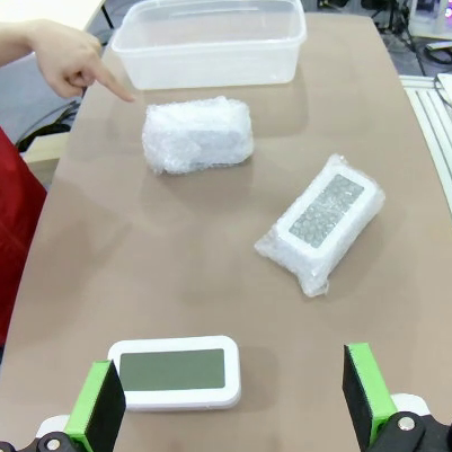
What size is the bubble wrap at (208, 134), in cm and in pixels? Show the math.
Actual span ≈ 14.8 cm
Edge pixels: (143, 142), (251, 129)
Span in the image = sqrt((251 - 143)^2 + (142 - 129)^2) = 109 px
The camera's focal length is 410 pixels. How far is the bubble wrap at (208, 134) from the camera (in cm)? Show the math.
Distance = focal length * actual span / span in the image = 410 * 14.8 / 109 = 55.7 cm
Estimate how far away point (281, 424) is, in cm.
40.2
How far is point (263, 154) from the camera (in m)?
0.595
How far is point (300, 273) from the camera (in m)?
0.460
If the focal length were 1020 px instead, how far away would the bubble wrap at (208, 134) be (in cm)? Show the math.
Distance = focal length * actual span / span in the image = 1020 * 14.8 / 109 = 138.5 cm
